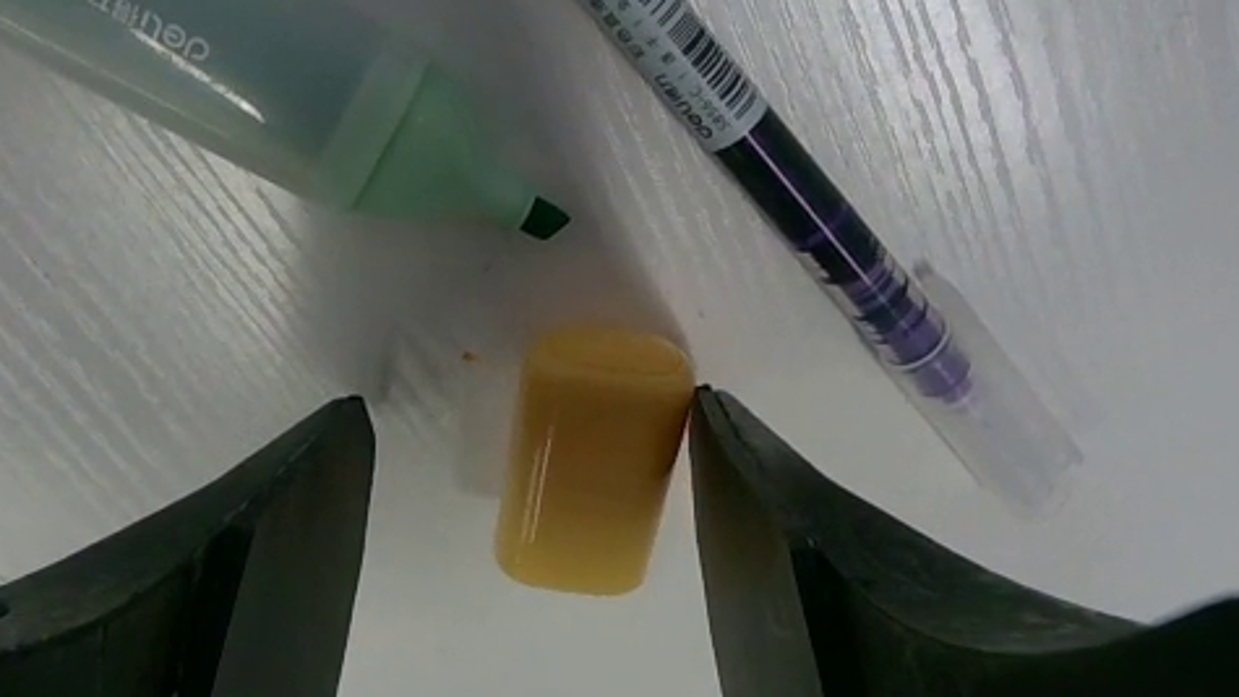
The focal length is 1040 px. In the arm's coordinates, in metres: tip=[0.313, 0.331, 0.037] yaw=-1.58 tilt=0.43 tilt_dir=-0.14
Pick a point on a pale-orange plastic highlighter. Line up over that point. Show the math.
Pale-orange plastic highlighter: pixel (603, 395)
Going straight down, the gripper lands at: (529, 412)
Offset right in the image ≈ 0.010 m
Offset up in the image ≈ 0.008 m
Image right, in the arm's axes = (cos(yaw), sin(yaw)) = (cos(-1.58), sin(-1.58)) = (-0.009, -1.000)
Image up, in the arm's axes = (-sin(yaw), cos(yaw)) = (1.000, -0.009)
Move = offset right * image right + offset up * image up = 0.010 * (-0.009, -1.000) + 0.008 * (1.000, -0.009) = (0.008, -0.010) m
New position = tip + move = (0.313, 0.331) + (0.008, -0.010) = (0.321, 0.321) m
Length of the move = sqrt(0.008^2 + (-0.010)^2) = 0.013 m
Lined up before moving (within 0.02 m)? 0.013 < 0.02, so yes
